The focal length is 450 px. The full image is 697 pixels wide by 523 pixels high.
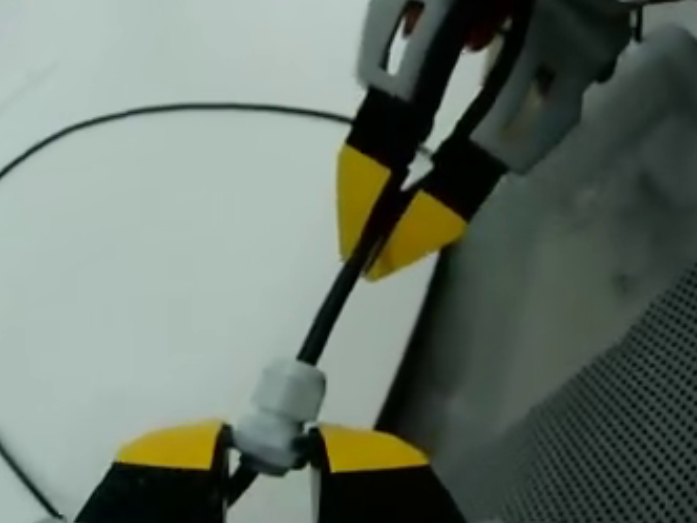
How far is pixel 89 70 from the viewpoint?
0.479 meters

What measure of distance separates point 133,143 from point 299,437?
38.3 cm

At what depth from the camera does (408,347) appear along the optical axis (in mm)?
302

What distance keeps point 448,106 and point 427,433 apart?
33.6cm

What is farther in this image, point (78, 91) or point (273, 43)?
point (273, 43)

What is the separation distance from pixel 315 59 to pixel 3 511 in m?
0.546

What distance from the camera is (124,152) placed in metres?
0.387

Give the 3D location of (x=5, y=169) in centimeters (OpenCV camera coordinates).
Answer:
(-36.3, -9.5, 36.6)

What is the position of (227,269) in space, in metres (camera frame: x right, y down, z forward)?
(-0.089, 0.007, 0.321)

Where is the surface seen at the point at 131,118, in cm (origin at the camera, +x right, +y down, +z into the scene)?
(-22.9, -15.2, 41.7)

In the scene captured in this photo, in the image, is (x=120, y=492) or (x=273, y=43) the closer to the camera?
(x=120, y=492)

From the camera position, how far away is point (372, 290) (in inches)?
12.64

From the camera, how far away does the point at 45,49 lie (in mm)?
520

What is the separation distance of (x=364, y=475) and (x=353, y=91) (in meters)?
0.437

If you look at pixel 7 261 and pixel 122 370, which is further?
pixel 7 261

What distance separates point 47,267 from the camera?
305 mm

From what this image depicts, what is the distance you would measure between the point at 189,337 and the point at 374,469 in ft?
0.746

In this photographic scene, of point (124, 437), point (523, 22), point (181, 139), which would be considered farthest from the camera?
point (181, 139)

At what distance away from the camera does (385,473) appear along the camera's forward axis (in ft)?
0.292

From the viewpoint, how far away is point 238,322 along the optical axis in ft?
0.977

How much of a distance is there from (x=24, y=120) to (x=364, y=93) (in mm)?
410

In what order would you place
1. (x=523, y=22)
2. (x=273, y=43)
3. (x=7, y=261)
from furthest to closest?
(x=273, y=43)
(x=7, y=261)
(x=523, y=22)

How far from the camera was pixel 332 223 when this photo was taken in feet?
1.158
